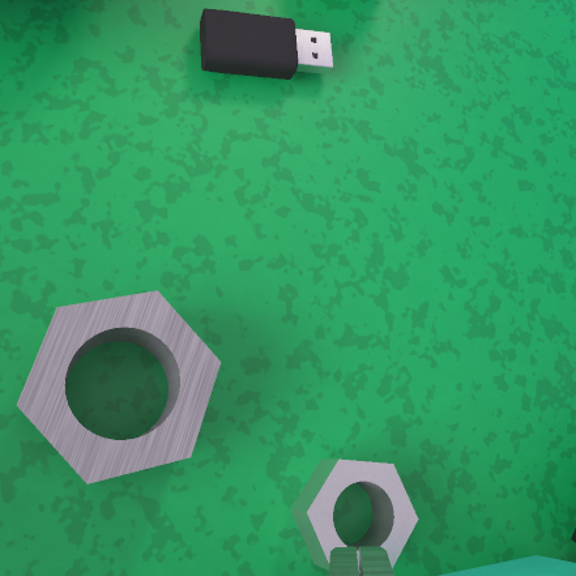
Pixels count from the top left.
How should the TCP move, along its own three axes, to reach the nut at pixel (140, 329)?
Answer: left 47 mm, up 32 mm, forward 36 mm
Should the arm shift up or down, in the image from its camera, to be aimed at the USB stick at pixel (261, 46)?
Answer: up
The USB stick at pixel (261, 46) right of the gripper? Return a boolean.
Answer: false
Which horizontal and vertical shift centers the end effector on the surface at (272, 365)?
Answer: left 18 mm, up 10 mm
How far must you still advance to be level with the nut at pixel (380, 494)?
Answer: 38 mm
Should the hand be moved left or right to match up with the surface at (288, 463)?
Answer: left
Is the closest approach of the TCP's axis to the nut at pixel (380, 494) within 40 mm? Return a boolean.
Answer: true
